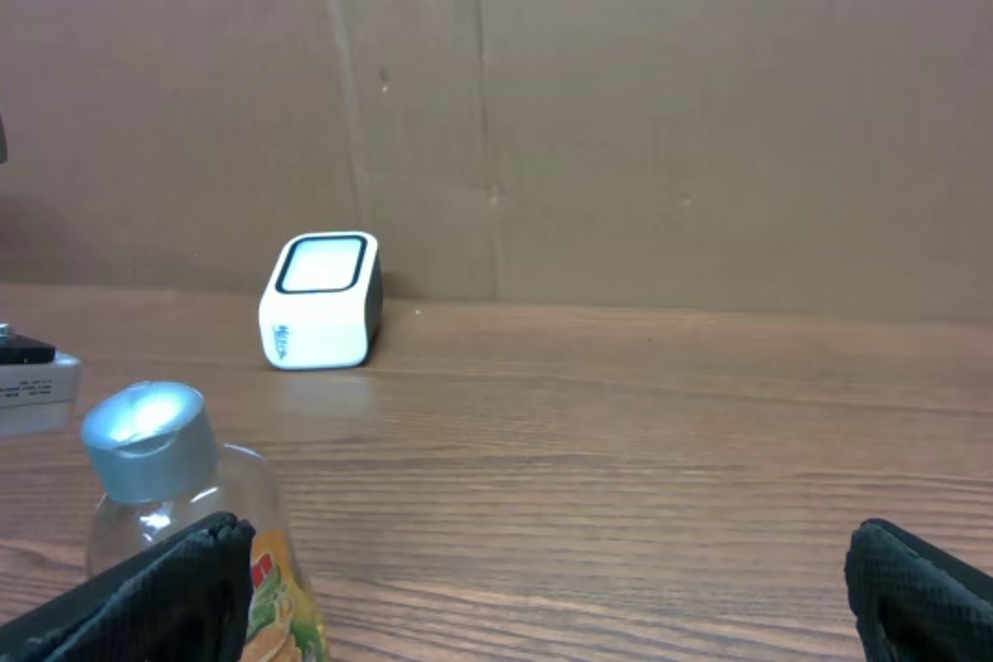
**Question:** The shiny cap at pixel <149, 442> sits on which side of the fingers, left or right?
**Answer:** left

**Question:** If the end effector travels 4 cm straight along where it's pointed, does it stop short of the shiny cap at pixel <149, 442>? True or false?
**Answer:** true

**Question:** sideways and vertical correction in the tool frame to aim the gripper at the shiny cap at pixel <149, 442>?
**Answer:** left by 12.2 cm; down by 3.1 cm

